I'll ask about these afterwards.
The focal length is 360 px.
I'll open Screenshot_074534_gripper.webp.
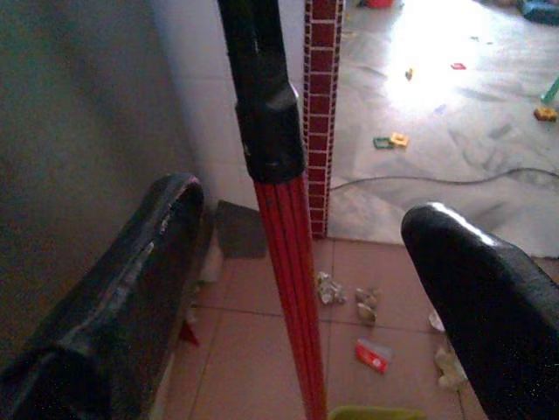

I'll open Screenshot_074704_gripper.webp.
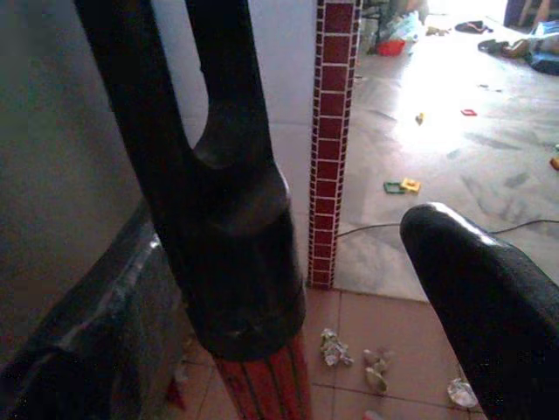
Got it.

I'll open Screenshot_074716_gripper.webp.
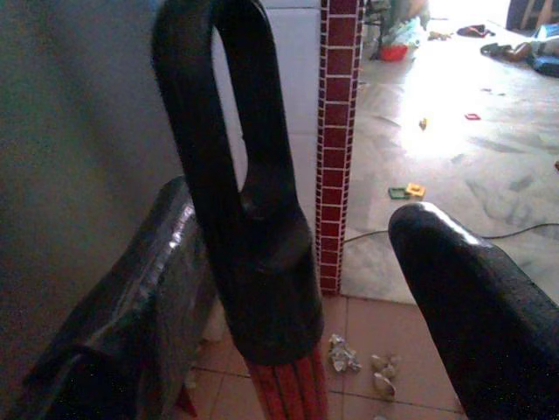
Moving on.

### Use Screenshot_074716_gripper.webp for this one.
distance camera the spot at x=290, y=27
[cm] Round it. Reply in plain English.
The camera is 65 cm from the spot at x=290, y=27.

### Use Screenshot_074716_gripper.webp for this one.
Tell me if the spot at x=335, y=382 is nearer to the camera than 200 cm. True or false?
true

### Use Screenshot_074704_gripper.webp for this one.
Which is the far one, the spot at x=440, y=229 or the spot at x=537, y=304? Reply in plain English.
The spot at x=440, y=229 sits farther back.

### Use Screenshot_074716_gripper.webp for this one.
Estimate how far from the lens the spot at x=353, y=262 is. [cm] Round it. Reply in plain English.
Approximately 113 cm.

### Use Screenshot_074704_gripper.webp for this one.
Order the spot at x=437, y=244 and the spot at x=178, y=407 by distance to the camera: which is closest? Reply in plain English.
the spot at x=437, y=244

